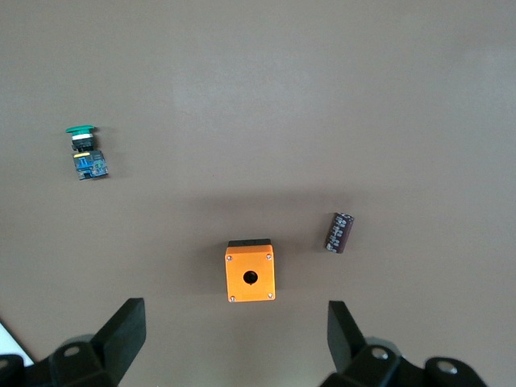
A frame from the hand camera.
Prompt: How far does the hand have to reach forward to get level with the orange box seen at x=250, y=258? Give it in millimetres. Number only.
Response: 298

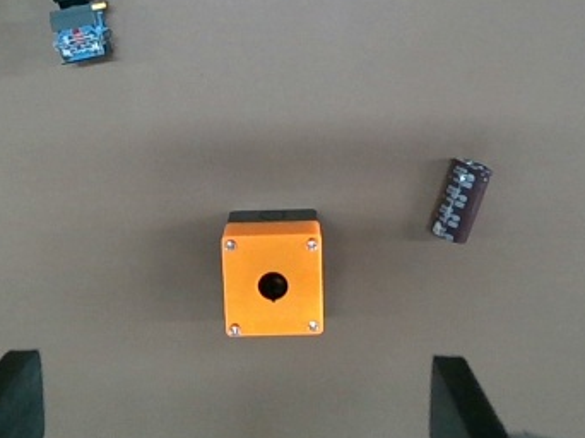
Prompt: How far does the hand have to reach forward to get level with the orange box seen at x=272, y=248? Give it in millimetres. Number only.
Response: 312

